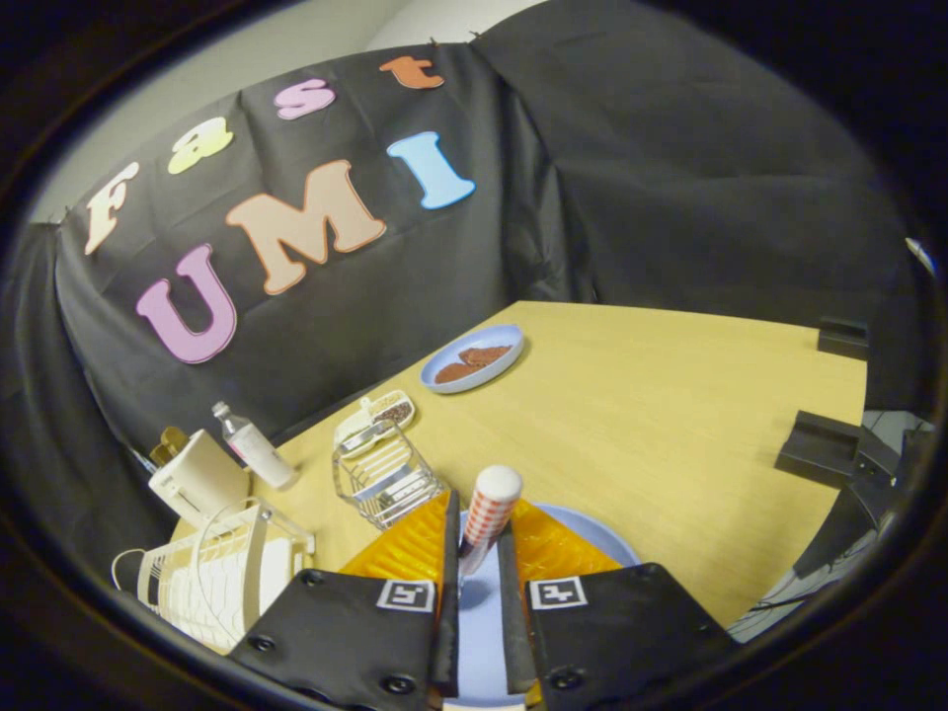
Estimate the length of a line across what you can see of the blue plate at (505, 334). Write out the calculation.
Real size: about 21.0 cm
Edge pixels: (424, 384), (523, 335)
Size in pixels = sqrt((523 - 424)^2 + (384 - 335)^2) = 110 px
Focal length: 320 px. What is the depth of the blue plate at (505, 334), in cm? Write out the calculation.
Distance = focal length * real size / size in pixels = 320 * 21.0 / 110 = 61.1 cm
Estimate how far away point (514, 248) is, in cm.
92.0
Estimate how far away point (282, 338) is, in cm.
75.1
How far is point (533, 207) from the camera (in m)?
0.900
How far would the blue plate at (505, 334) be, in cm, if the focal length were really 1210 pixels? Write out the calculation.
Distance = focal length * real size / size in pixels = 1210 * 21.0 / 110 = 231.0 cm
